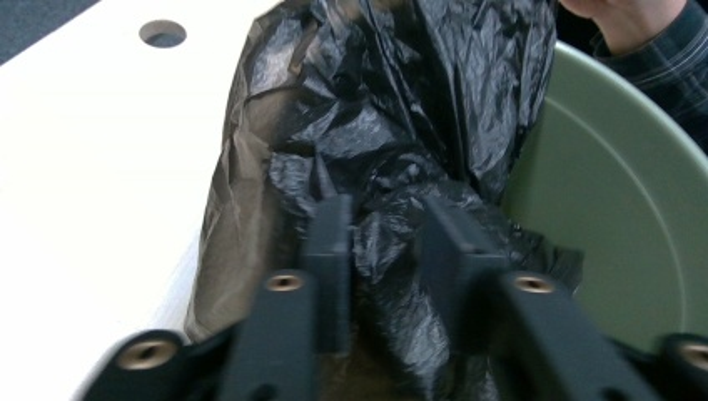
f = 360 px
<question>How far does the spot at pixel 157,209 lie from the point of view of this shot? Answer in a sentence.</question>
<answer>The z-distance from the camera to the spot at pixel 157,209 is 31.3 cm.</answer>
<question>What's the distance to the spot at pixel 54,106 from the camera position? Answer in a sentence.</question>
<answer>The depth at the spot at pixel 54,106 is 33.9 cm.</answer>
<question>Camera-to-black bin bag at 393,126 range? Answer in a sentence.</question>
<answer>Along the camera's viewing axis, the black bin bag at 393,126 is 15.9 cm out.</answer>
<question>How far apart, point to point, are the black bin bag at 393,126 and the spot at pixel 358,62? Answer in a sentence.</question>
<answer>The straight-line distance between the black bin bag at 393,126 and the spot at pixel 358,62 is 3.3 cm.</answer>
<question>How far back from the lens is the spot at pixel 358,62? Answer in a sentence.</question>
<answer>The camera is separated from the spot at pixel 358,62 by 16.1 cm.</answer>
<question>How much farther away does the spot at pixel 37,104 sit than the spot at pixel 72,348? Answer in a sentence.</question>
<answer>Seen from the camera, the spot at pixel 37,104 lies further off than the spot at pixel 72,348 by about 8.6 cm.</answer>
